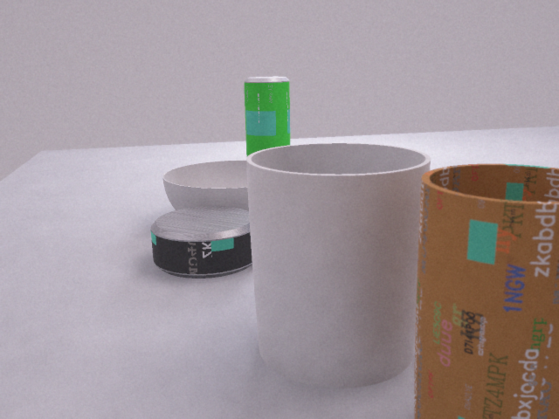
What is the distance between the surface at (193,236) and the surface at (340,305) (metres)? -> 0.171
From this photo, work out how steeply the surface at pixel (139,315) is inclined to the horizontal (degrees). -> 0
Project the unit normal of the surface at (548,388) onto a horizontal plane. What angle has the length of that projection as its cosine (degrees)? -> 2
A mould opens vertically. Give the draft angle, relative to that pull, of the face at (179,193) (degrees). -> 7
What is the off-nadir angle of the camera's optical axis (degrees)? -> 74
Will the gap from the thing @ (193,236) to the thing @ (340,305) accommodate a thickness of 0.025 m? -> yep
